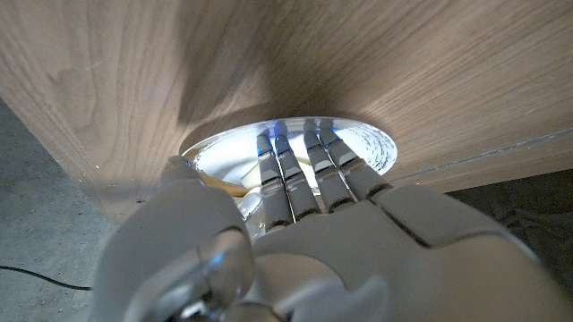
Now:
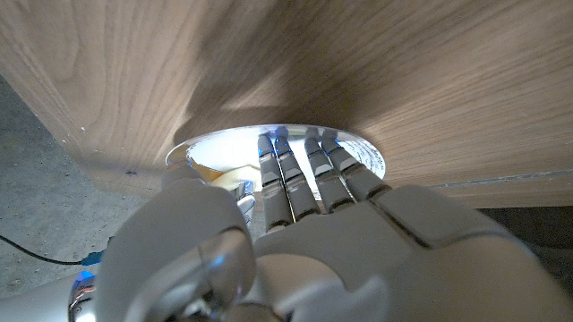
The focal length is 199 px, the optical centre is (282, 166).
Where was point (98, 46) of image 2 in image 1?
[112, 98]
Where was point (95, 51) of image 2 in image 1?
[109, 102]
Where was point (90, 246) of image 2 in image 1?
hidden
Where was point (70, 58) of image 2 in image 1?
[88, 110]
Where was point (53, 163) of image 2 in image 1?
[66, 204]
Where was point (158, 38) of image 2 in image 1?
[159, 85]
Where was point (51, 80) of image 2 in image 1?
[72, 130]
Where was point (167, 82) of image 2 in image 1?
[169, 117]
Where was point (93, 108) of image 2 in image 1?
[107, 147]
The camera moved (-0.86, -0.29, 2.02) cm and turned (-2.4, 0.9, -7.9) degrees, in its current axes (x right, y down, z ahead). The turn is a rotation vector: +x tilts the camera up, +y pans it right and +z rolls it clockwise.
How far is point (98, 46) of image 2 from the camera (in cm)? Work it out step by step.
In image 1: (112, 98)
Lens distortion: small, but non-square pixels can throw off triangulation
Depth by eye ≈ 10.5 cm
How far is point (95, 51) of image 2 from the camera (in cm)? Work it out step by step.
In image 1: (109, 102)
Lens distortion: small, but non-square pixels can throw off triangulation
Depth by eye ≈ 10.8 cm
